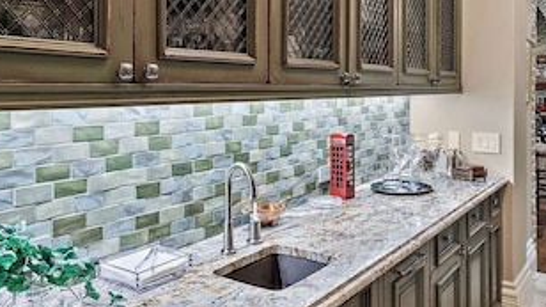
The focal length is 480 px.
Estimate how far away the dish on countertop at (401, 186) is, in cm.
252.8
